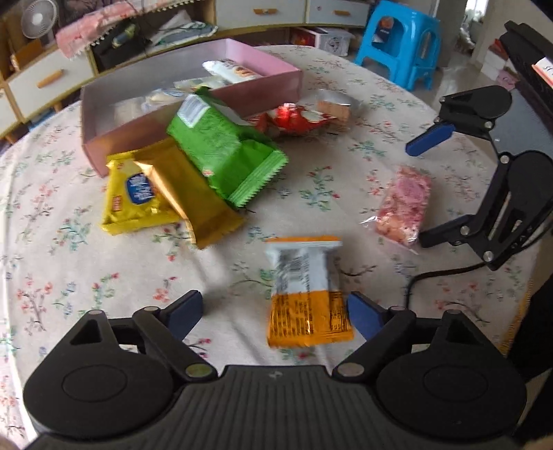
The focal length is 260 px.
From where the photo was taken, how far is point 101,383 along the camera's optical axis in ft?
0.149

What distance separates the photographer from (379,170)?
229 mm

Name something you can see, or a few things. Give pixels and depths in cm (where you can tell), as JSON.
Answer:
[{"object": "gold packet", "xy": [193, 197], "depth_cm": 17.1}, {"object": "green packet", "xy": [224, 151], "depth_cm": 16.2}, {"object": "blue plastic stool", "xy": [401, 42]}, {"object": "orange-and-silver packet", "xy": [305, 291], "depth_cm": 14.7}, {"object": "blue label", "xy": [132, 197], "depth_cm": 16.9}]

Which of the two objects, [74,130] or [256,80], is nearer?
[256,80]

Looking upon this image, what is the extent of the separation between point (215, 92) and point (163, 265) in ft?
0.549

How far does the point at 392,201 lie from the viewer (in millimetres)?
173

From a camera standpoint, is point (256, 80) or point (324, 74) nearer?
point (256, 80)

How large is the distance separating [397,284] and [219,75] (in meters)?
0.328

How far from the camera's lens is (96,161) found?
0.191m

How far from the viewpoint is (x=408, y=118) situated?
11.45 inches

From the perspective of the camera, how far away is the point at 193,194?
0.172 meters

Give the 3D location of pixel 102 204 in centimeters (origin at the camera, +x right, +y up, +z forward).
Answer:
(-15.3, 2.7, 19.1)

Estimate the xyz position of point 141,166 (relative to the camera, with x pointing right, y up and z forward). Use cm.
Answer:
(-10.4, 5.4, 17.8)

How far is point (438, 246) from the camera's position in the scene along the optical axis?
18.4 centimetres

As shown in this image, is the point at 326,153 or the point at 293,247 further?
the point at 326,153

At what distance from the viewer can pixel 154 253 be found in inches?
6.69

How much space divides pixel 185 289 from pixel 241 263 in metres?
0.041

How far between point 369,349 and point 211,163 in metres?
0.147
